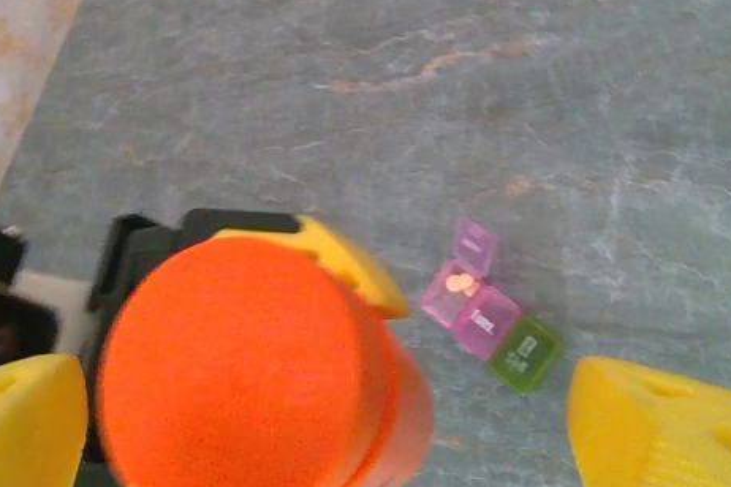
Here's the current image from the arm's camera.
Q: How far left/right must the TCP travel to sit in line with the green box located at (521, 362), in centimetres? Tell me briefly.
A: Looks like 11.3 centimeters to the right.
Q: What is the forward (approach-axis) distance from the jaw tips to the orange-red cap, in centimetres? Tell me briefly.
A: Still 0.8 centimeters.
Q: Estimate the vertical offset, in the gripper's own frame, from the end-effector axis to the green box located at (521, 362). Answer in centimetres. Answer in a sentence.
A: Go 19.5 centimeters down.
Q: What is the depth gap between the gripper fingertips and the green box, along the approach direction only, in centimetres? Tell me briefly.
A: Close to 20.1 centimeters.
